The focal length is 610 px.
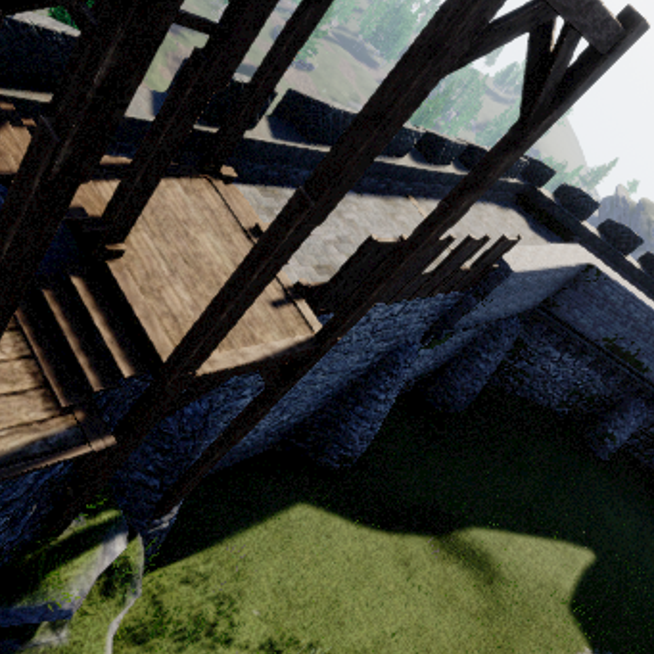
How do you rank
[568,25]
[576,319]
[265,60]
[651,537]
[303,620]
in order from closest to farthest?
[568,25] < [265,60] < [303,620] < [576,319] < [651,537]

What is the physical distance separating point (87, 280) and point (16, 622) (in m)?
5.44

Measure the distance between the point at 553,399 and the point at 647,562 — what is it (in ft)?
24.9

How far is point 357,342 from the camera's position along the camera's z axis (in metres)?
15.5

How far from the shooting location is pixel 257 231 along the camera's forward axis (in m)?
10.7

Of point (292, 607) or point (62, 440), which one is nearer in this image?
point (62, 440)

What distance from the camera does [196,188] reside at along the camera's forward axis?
1052 cm

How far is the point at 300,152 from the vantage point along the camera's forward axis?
1352 centimetres

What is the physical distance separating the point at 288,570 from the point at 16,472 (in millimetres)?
11669

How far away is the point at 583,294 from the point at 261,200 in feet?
53.0

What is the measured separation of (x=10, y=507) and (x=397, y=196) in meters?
13.3

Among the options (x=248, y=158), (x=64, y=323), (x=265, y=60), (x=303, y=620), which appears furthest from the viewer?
(x=303, y=620)

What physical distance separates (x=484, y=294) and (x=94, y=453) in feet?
42.3

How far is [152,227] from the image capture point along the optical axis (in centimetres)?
914

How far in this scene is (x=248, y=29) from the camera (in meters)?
6.21

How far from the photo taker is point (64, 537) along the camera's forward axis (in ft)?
32.9

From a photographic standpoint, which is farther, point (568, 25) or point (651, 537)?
point (651, 537)

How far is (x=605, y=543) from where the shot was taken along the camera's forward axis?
79.9 feet

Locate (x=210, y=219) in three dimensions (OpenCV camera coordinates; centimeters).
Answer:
(-194, -180, 1018)

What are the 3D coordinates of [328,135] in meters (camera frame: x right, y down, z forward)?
(0.05, -4.47, 14.11)

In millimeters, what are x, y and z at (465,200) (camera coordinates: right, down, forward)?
(1813, -1671, 7972)

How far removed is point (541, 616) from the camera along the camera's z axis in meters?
19.5

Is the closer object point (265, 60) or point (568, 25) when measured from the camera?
point (568, 25)
